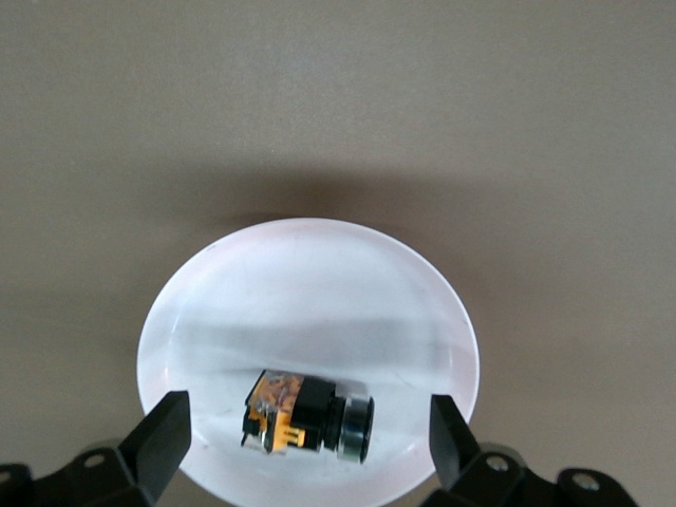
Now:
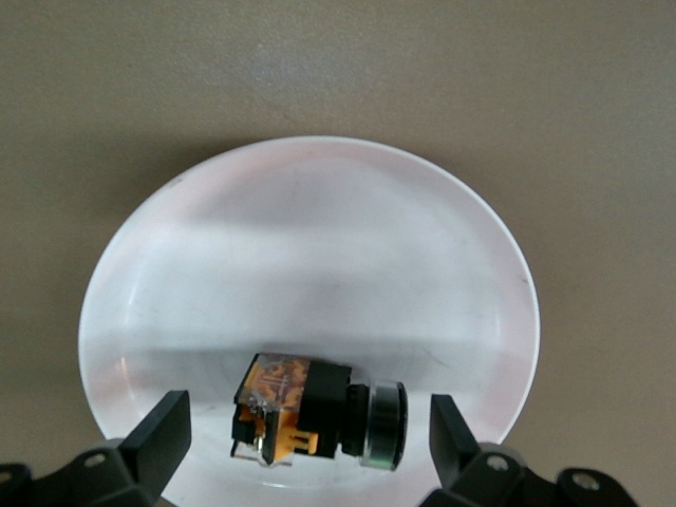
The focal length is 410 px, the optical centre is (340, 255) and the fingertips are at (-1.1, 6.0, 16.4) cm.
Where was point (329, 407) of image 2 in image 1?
[314, 412]
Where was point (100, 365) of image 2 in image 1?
[150, 374]
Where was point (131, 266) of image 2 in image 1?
[176, 302]
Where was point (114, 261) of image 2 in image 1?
[165, 299]
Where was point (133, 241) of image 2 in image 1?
[179, 285]
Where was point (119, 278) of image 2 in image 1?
[167, 310]
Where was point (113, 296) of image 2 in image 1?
[162, 322]
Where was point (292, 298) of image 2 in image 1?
[292, 329]
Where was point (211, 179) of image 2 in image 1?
[237, 243]
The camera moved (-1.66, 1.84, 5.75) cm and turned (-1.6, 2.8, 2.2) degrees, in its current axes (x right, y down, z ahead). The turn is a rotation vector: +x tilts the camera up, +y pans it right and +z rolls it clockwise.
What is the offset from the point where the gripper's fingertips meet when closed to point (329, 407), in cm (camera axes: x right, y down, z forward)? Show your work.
Same point in image 1: (314, 412)
Lens distortion: small
Corrected for the turn = (314, 412) rotated by (1.6, -2.8, -2.2) degrees = (300, 401)
Shift in x = 300 − 329 = -29 px
Pixels from centre = 300 − 340 = -40 px
Depth = (focal length × move right − pixels from centre × move ahead) / shift = (410 × (-1.66) − (-40) × 5.75) / (-29) = (-680.6 − (-230)) / (-29) = -450.6 / (-29) = 15.5 cm
Right of the camera = (x − centre x) × depth / focal length = (329 − 340) × 15.5 / 410 = -0.4 cm
Down from the camera = (y − centre y) × depth / focal length = (407 − 255) × 15.5 / 410 = 5.7 cm
From the fingertips = (right, down, depth) − fingertips = (-0.4, 5.7, 15.5) − (-1.1, 6.0, 16.4) = (0.7, -0.3, -0.9) cm
Between the fingers? yes
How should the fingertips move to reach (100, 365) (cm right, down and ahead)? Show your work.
Same point in image 1: (150, 374)
Lens distortion: small
Corrected for the turn = (150, 374) rotated by (1.6, -2.8, -2.2) degrees = (131, 372)
Shift in x = 131 − 100 = 31 px
Pixels from centre = 131 − 340 = -209 px
Depth = (focal length × move right − pixels from centre × move ahead) / shift = (410 × (-1.66) − (-209) × 5.75) / 31 = (-680.6 − (-1201.75)) / 31 = 521.15 / 31 = 16.8 cm
Right of the camera ≈ -10.0 cm
Down from the camera ≈ 4.6 cm
From the fingertips = (right, down, depth) − fingertips = (-10.0, 4.6, 16.8) − (-1.1, 6.0, 16.4) = (-8.9, -1.4, 0.4) cm
Between the fingers? no
